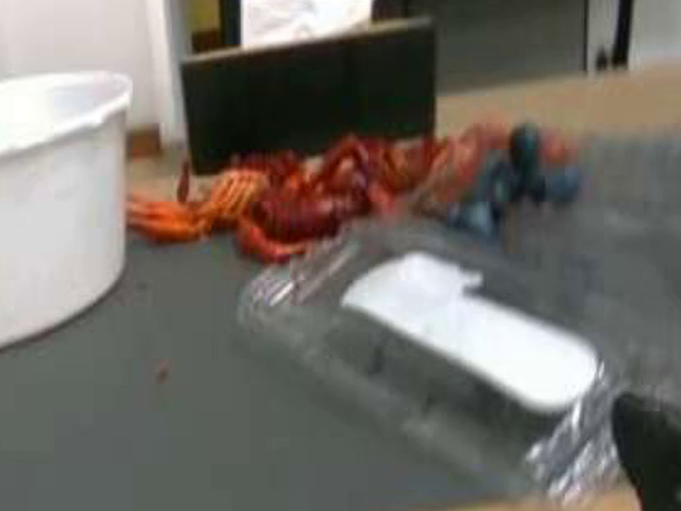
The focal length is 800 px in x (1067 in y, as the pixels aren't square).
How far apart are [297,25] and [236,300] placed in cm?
35.5

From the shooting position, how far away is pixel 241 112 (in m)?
0.720

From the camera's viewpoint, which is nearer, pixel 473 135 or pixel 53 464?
pixel 53 464

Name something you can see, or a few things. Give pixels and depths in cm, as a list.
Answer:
- lid (473, 349): 33.8 cm

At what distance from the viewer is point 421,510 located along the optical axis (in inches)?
11.54

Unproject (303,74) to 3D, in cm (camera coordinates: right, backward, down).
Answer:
(-3.6, -72.7, -11.9)

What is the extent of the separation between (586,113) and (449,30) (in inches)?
84.91

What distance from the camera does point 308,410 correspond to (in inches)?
14.07

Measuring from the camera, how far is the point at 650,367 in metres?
0.342

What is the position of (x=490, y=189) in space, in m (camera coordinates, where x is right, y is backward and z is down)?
(0.084, -0.488, -0.027)

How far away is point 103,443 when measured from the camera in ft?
1.125

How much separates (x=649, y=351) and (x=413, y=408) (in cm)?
10.2

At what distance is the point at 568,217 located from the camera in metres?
0.498

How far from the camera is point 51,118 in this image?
1.896 ft

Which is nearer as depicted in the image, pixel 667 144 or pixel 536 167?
pixel 536 167

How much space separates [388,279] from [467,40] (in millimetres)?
2599

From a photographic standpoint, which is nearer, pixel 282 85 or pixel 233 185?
pixel 233 185

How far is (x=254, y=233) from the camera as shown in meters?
0.516
